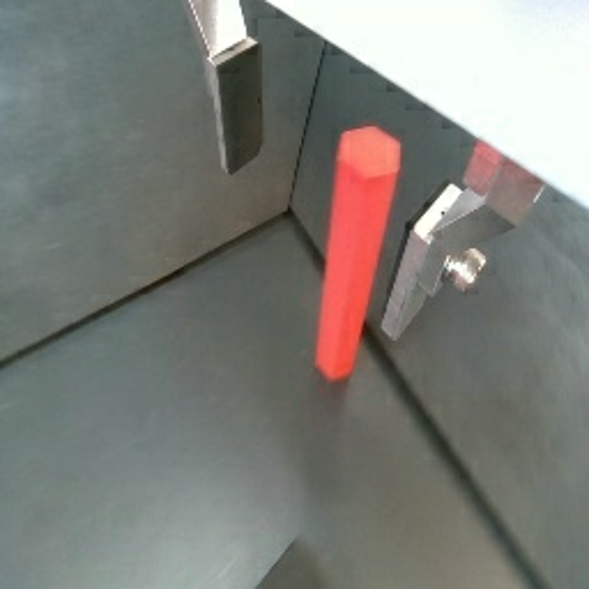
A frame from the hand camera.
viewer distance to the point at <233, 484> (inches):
9.9
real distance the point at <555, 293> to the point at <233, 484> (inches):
9.1
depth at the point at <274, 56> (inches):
13.5
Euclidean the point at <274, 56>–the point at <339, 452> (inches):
10.8
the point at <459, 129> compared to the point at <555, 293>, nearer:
point at <555, 293>
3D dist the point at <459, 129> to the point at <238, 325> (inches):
8.4
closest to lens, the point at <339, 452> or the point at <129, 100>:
point at <339, 452>
